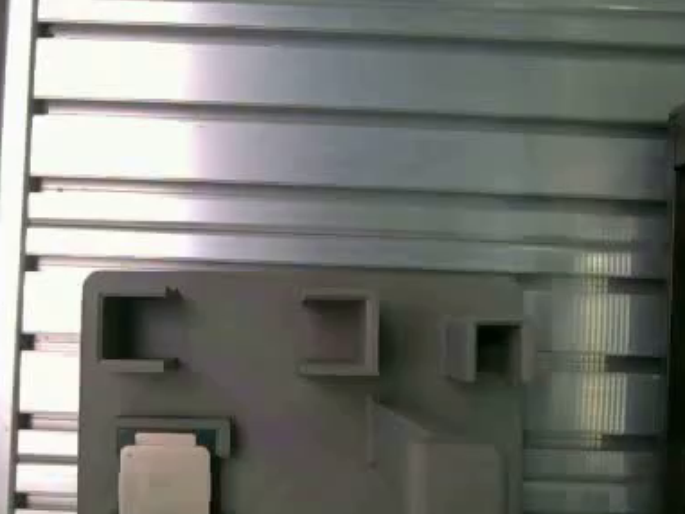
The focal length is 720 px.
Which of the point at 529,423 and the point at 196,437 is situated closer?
the point at 196,437

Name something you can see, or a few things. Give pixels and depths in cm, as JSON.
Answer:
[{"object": "grey fixture", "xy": [283, 408], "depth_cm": 34.6}, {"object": "chip", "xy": [166, 480], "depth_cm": 32.2}]

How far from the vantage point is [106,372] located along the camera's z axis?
13.35 inches

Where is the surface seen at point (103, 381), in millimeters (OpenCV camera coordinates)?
(-118, 61, 338)

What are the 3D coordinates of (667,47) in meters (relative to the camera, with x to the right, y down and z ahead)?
(0.164, -0.106, 0.390)

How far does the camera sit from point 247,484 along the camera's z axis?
341mm

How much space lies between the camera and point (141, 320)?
0.34 metres

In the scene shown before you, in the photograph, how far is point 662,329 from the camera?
0.38m

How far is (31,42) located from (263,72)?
0.12m

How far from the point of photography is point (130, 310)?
0.34 meters

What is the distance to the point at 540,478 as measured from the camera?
1.194 ft

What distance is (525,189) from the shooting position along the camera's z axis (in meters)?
0.38

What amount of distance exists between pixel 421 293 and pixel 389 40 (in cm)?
13.0

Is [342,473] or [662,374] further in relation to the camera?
[662,374]

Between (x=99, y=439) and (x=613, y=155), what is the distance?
0.968 feet

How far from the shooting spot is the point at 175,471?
1.060ft

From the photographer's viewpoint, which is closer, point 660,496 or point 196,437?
point 196,437

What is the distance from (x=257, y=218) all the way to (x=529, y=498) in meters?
0.20
